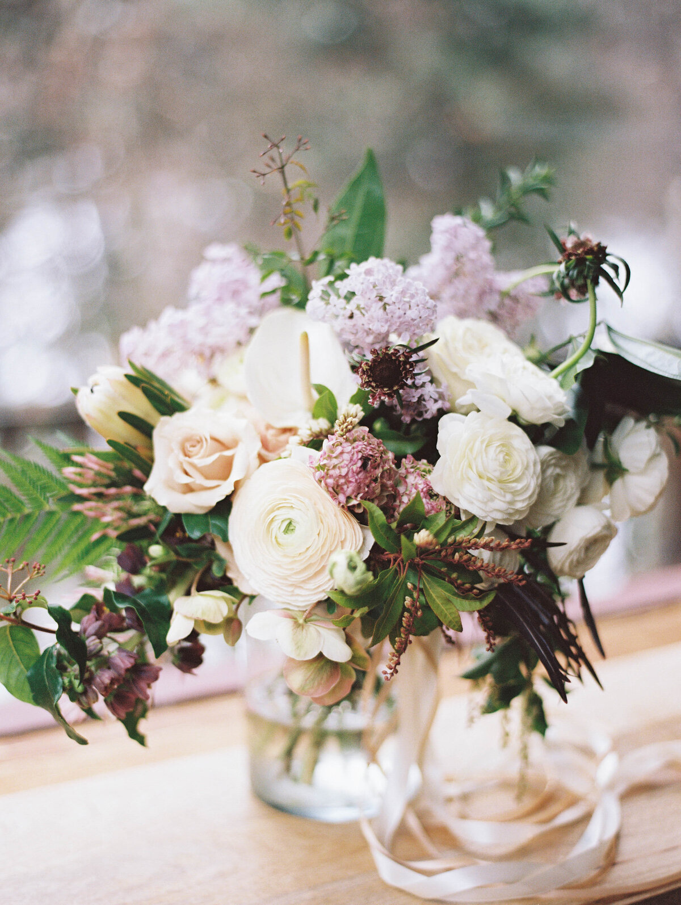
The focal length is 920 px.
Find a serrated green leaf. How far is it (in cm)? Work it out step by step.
Pixel: (357, 217)
Edge pixels: (330, 271), (373, 152)
Apparent span = √((373 - 330)² + (271 - 152)²) = 127 px
Physical span ≈ 9.1 cm
Distance from the camera = focal length · physical span / apparent span = 920 · 9.1 / 127 = 65.9 cm
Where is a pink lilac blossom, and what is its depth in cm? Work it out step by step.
Pixel: (204, 317)
Edge pixels: (144, 365), (277, 273)
Apparent span = √((277 - 144)² + (365 - 273)²) = 162 px
Physical span ≈ 11.1 cm
Distance from the camera = focal length · physical span / apparent span = 920 · 11.1 / 162 = 63.0 cm
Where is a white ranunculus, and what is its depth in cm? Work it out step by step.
Pixel: (289, 533)
Edge pixels: (274, 463), (305, 607)
Apparent span = √((305 - 274)² + (607 - 463)²) = 147 px
Physical span ≈ 8.3 cm
Distance from the camera = focal length · physical span / apparent span = 920 · 8.3 / 147 = 51.9 cm
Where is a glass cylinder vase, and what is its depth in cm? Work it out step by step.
Pixel: (315, 745)
Edge pixels: (248, 645), (376, 812)
Apparent span = √((376 - 248)² + (812 - 645)²) = 210 px
Physical span ≈ 15.8 cm
Distance from the camera = focal length · physical span / apparent span = 920 · 15.8 / 210 = 69.2 cm
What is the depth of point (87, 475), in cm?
58.0
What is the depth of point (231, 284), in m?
0.635
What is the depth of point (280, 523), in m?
0.519
